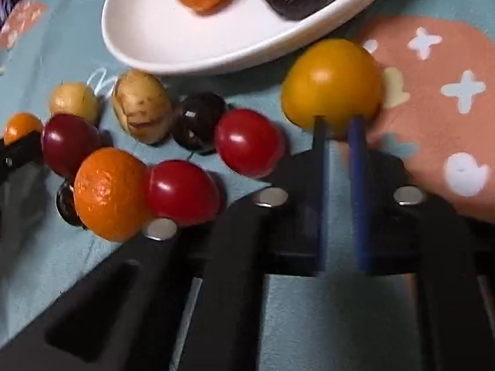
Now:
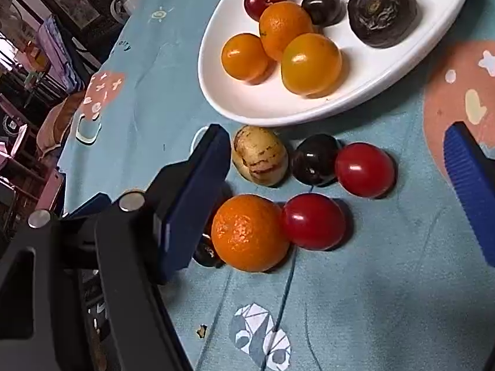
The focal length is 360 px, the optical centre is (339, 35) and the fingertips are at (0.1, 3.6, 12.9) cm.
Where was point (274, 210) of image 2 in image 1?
[141, 173]
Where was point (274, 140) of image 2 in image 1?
[157, 91]
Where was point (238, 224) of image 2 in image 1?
[98, 181]
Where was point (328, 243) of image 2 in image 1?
[194, 221]
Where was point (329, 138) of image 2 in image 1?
[218, 99]
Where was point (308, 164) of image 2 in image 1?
[187, 125]
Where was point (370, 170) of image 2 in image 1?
[253, 145]
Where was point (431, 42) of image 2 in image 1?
[348, 11]
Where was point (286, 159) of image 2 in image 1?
[168, 114]
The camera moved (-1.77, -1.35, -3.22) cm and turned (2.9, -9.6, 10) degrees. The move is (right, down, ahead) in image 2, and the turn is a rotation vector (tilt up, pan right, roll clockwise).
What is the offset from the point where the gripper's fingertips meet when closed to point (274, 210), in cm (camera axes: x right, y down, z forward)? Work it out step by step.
In image 1: (141, 173)
Lens distortion: too large to triangulate
Depth by eye ≈ 17.3 cm
Right of the camera ≈ -3.5 cm
Down from the camera ≈ 9.3 cm
From the fingertips = (right, down, depth) - fingertips = (-3.5, 9.3, 17.3) - (0.1, 3.6, 12.9) = (-3.6, 5.7, 4.4) cm
Between the fingers? no
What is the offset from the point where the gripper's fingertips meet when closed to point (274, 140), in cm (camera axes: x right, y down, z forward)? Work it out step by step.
In image 1: (157, 91)
Lens distortion: too large to triangulate
Depth by eye ≈ 21.2 cm
Right of the camera ≈ -4.0 cm
Down from the camera ≈ 6.5 cm
From the fingertips = (right, down, depth) - fingertips = (-4.0, 6.5, 21.2) - (0.1, 3.6, 12.9) = (-4.1, 2.9, 8.3) cm
Between the fingers? no
